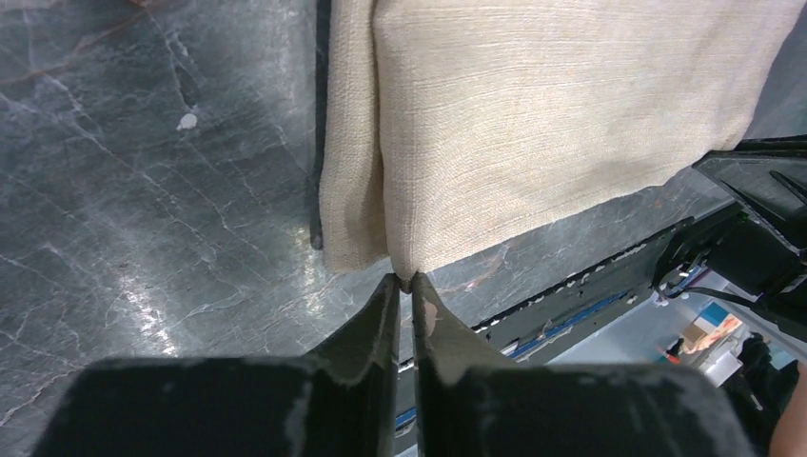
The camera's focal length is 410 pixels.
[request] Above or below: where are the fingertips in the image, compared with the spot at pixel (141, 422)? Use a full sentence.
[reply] The fingertips appear above the spot at pixel (141, 422) in the image.
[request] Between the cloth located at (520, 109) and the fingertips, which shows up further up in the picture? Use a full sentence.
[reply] The cloth located at (520, 109) is further up in the picture.
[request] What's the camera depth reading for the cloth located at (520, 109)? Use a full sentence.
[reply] In camera coordinates, the cloth located at (520, 109) has a depth of 15.1 centimeters.
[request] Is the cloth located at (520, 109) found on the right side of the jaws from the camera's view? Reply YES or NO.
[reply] YES.
